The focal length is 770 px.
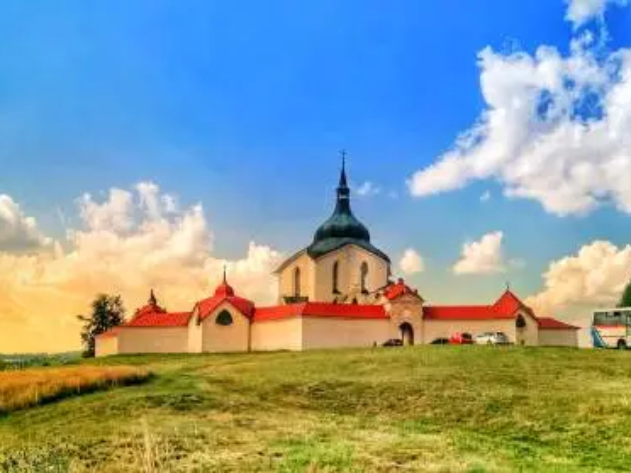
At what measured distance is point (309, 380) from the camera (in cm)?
3686

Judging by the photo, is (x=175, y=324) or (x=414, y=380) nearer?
(x=414, y=380)

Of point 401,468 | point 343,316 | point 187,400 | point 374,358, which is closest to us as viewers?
point 401,468

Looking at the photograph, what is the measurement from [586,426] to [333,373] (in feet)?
58.8

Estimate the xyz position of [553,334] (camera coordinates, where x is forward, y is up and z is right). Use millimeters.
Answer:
(73334, -9311, 22454)

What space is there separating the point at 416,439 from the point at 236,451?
5.03 metres

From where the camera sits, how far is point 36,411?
30.6 meters

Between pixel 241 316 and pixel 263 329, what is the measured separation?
11.0 feet

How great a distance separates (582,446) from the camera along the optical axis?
21.2 meters

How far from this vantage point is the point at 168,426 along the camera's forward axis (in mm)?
23034

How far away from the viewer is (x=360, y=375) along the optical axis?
38.6 m

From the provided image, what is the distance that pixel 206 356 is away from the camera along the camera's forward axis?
66.2 meters

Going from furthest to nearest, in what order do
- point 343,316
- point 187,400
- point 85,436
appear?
point 343,316
point 187,400
point 85,436

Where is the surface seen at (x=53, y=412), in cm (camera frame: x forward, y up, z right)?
(2962, -690, -1023)

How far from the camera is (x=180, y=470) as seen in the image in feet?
53.6

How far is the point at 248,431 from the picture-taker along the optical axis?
22143mm

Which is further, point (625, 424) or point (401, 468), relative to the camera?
point (625, 424)

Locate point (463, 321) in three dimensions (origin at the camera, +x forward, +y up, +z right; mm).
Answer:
(70620, -7767, 13519)

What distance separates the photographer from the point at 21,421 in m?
28.4

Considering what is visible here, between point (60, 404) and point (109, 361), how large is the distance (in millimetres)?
35860

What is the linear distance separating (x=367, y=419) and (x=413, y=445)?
623 centimetres

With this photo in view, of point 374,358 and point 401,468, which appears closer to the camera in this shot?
point 401,468

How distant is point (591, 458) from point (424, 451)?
14.0 ft
